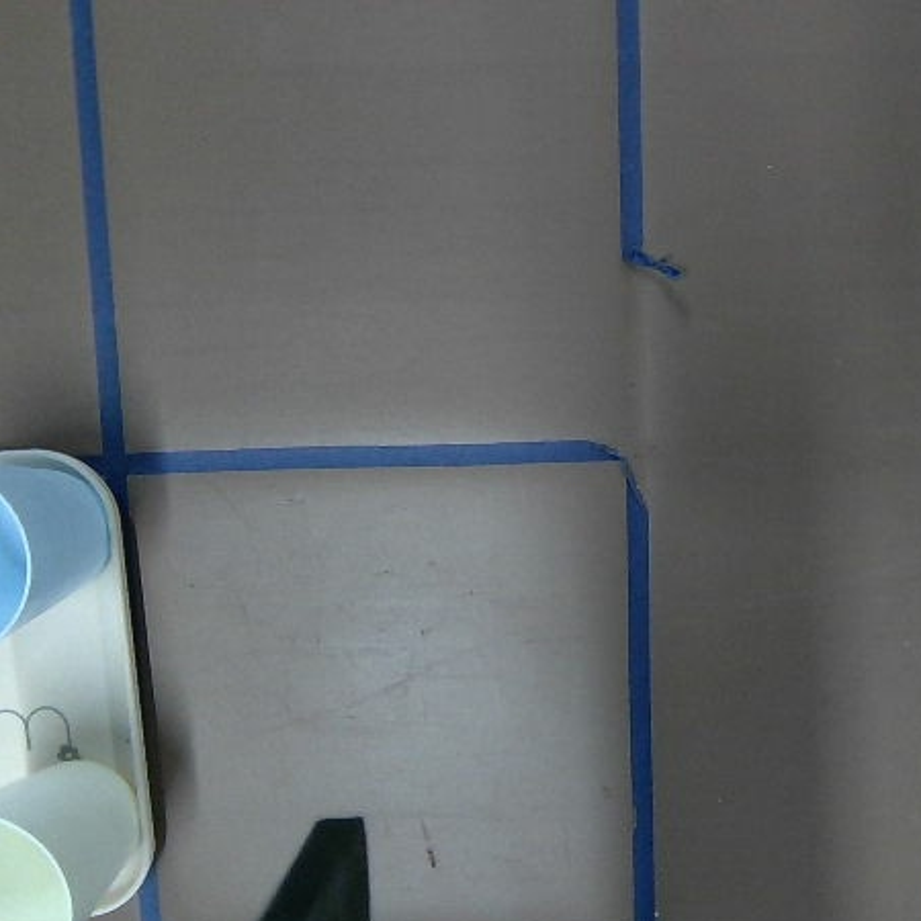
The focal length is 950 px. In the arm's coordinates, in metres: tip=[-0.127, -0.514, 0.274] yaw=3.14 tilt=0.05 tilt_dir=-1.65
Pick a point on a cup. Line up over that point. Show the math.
Cup: at (21, 533)
Where the gripper would land: (622, 580)
Error right in the image ≈ -0.230 m
Error up in the image ≈ 0.036 m
Image right, in the arm's axes = (cos(yaw), sin(yaw)) = (cos(3.14), sin(3.14)) = (-1.000, 0.002)
Image up, in the arm's axes = (-sin(yaw), cos(yaw)) = (-0.002, -1.000)
Move = error right × image right + error up × image up = -0.230 × (-1.000, 0.002) + 0.036 × (-0.002, -1.000) = (0.230, -0.036) m
Target = tip + move = (-0.127, -0.514) + (0.230, -0.036) = (0.103, -0.550) m
Distance to move = √(0.230² + (-0.036)²) = 0.233 m
Lined up to begin with (within 0.02 m)? 0.233 ≥ 0.02, so no
